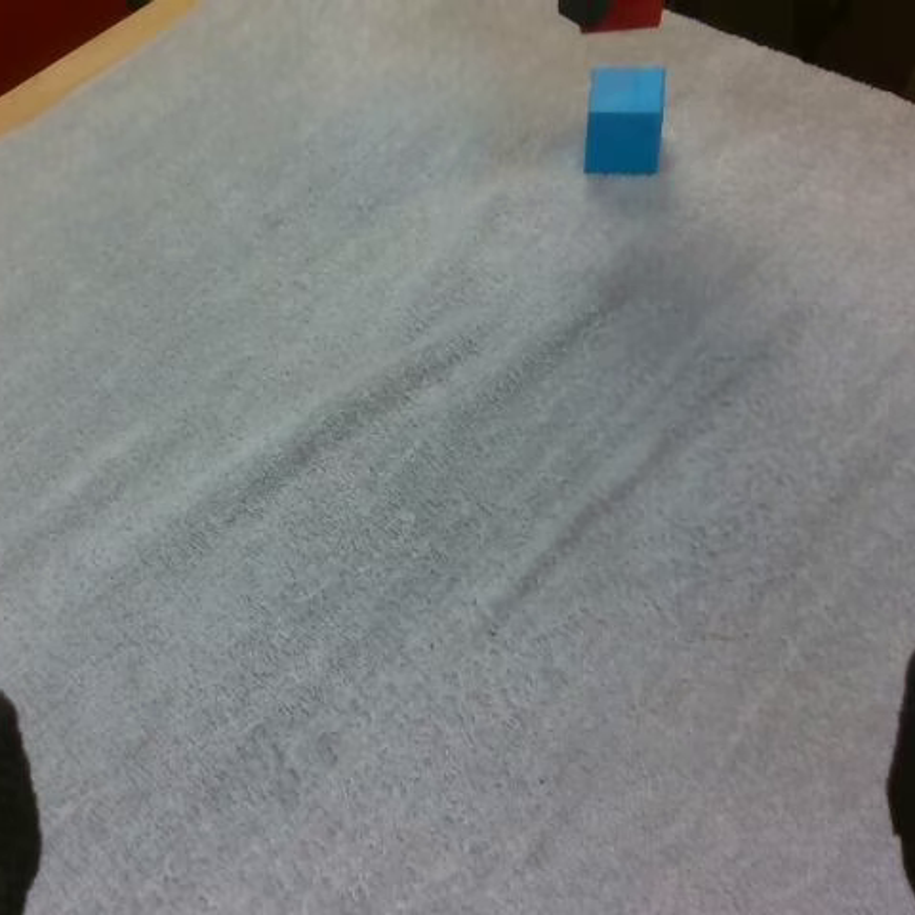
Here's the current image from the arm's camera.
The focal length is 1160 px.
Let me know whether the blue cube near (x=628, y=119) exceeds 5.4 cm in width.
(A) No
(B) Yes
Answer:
(A)
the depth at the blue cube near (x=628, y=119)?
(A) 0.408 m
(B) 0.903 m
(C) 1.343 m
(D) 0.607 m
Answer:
(D)
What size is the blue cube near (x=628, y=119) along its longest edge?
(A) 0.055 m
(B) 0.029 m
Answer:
(A)
